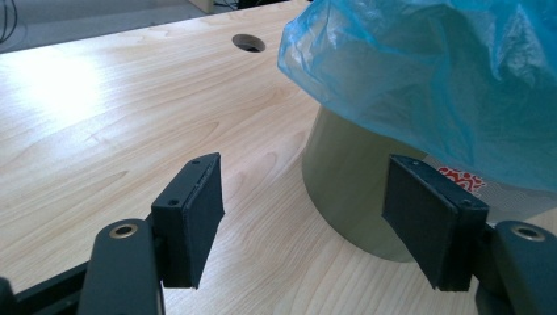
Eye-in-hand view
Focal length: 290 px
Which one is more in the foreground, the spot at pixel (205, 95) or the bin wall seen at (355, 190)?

The bin wall seen at (355, 190)

